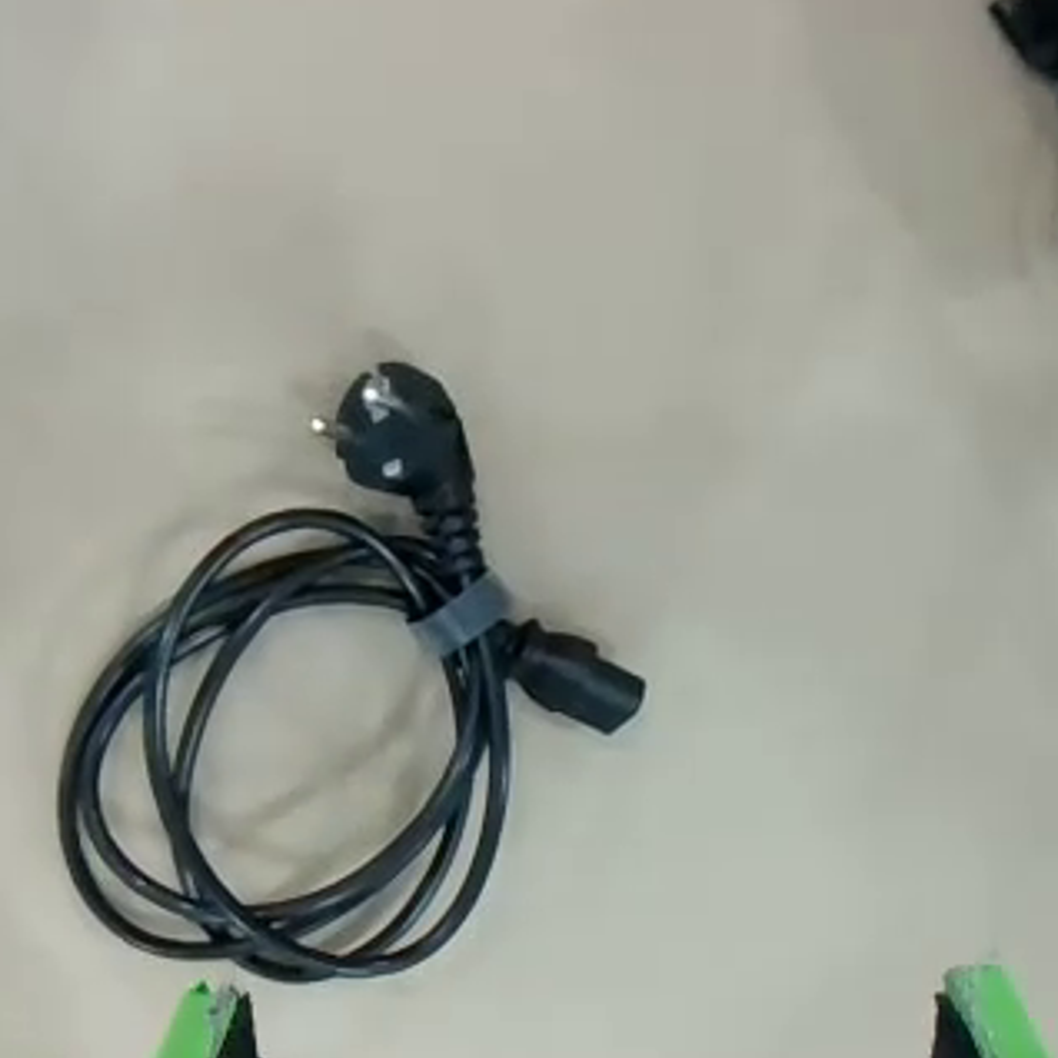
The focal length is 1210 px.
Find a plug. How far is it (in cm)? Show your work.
Location: (397, 440)
Opposite edges: (357, 381), (444, 494)
Size in the image = √((444 − 357)² + (494 − 381)²) = 143 px
True size ≈ 4.0 cm
Depth = focal length × true size ÷ size in the image = 1210 × 4.0 ÷ 143 = 33.8 cm
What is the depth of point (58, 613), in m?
0.321
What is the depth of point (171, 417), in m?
0.326
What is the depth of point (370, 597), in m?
0.348
